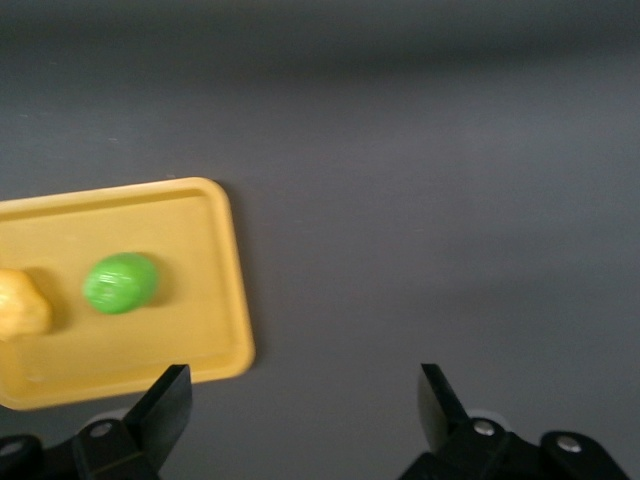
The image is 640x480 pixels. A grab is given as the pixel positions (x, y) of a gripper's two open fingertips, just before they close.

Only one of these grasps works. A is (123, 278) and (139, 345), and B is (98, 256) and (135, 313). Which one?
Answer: B

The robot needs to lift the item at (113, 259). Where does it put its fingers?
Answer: [[98, 252], [145, 312]]

